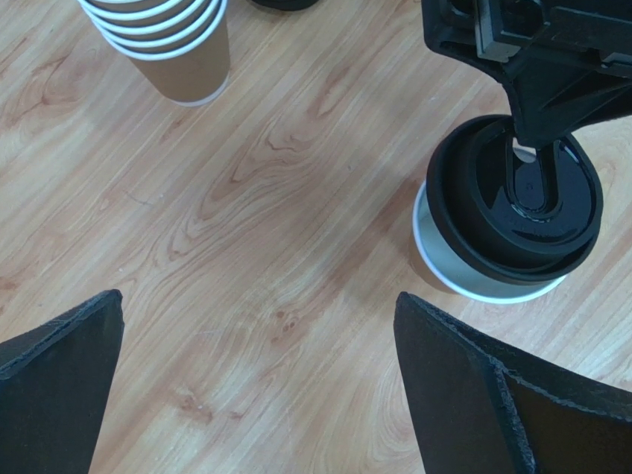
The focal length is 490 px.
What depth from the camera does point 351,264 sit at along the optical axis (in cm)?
36.2

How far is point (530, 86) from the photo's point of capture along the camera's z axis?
0.653ft

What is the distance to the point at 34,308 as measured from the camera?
353 millimetres

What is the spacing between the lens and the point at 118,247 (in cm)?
36.4

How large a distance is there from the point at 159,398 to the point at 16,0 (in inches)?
14.73

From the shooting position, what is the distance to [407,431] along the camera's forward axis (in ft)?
1.110

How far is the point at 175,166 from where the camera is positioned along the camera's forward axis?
1.240 ft

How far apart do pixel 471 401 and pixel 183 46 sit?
0.275 m

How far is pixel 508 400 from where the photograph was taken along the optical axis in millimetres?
85

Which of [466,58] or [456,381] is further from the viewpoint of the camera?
[466,58]

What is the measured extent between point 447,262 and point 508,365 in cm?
17.3

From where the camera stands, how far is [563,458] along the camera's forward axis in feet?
0.229

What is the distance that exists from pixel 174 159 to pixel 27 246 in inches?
5.42

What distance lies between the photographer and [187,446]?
0.334 metres

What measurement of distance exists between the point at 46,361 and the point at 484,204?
0.653ft

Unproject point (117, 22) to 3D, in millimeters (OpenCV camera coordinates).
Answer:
(-114, -124, 268)

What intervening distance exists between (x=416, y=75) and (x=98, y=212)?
0.901 ft

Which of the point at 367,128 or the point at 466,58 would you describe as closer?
the point at 466,58

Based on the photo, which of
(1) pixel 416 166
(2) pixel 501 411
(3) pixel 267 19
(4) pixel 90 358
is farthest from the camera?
(3) pixel 267 19

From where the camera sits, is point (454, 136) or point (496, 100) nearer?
point (454, 136)

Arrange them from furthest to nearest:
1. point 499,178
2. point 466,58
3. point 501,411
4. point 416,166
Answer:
1. point 416,166
2. point 499,178
3. point 466,58
4. point 501,411

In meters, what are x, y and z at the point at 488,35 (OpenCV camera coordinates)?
(0.046, -0.054, 0.137)

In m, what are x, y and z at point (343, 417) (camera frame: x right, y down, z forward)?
(0.019, 0.126, 0.339)
